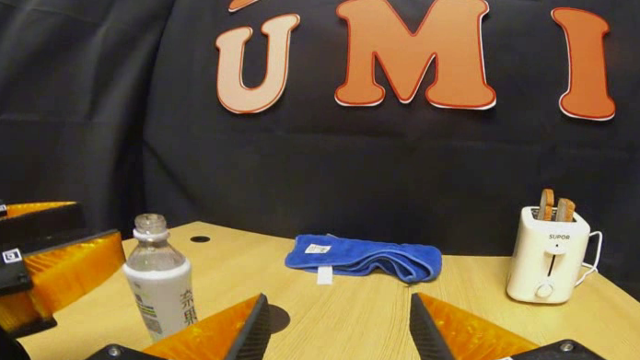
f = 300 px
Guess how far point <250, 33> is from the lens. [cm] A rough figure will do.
77 centimetres
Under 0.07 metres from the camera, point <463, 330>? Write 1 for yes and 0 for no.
0
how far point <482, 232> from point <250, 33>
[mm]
873 millimetres
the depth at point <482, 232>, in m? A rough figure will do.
0.57 metres
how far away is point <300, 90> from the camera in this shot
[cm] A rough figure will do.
70 centimetres
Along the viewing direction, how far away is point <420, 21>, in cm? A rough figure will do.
56 centimetres
